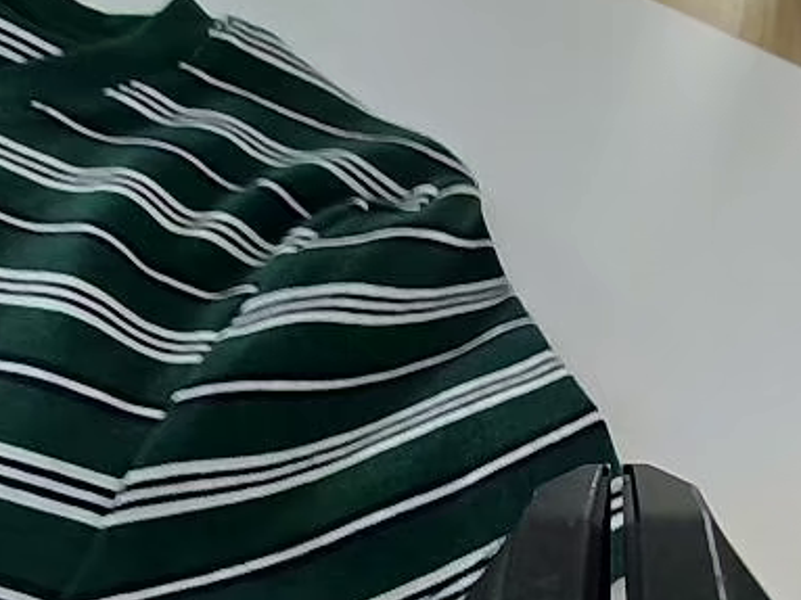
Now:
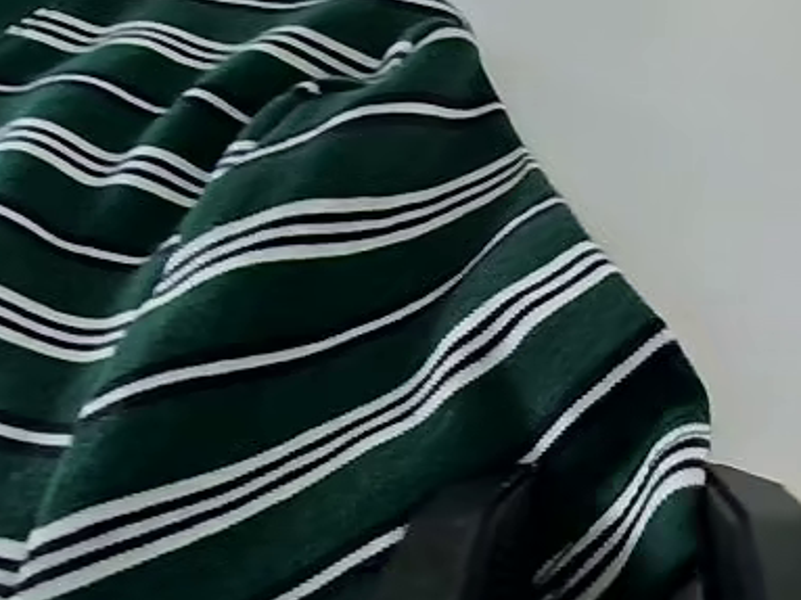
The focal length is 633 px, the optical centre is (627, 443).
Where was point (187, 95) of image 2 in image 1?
[259, 183]
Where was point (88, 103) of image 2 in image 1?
[176, 169]
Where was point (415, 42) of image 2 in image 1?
[439, 189]
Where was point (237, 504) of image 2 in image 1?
[276, 480]
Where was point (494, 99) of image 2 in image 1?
[487, 237]
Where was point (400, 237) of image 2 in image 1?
[413, 319]
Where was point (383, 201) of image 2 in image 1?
[403, 292]
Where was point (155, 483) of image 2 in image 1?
[222, 455]
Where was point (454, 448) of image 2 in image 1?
[431, 475]
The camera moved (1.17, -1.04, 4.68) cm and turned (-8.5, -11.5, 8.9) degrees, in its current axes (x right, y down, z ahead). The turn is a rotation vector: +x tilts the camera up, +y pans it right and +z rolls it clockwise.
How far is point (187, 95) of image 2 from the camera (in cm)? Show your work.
In image 1: (259, 183)
Lens distortion: small
With the camera's turn undone = (259, 183) rotated by (8.5, 11.5, -8.9) degrees = (355, 148)
Disparity in x = 355 − 187 = 168 px
Pixels from centre = 355 − 627 = -272 px
Depth = (focal length × move right − pixels from centre × move ahead) / disparity = (633 × 1.17 − (-272) × 4.68) / 168 = (740.61 − (-1272.96)) / 168 = 2013.57 / 168 = 12.0 cm
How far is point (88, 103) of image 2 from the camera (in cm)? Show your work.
In image 1: (176, 169)
Lens distortion: small
With the camera's turn undone = (176, 169) rotated by (8.5, 11.5, -8.9) degrees = (284, 153)
Disparity in x = 284 − 88 = 196 px
Pixels from centre = 284 − 627 = -343 px
Depth = (focal length × move right − pixels from centre × move ahead) / disparity = (633 × 1.17 − (-343) × 4.68) / 196 = (740.61 − (-1605.24)) / 196 = 2345.85 / 196 = 12.0 cm
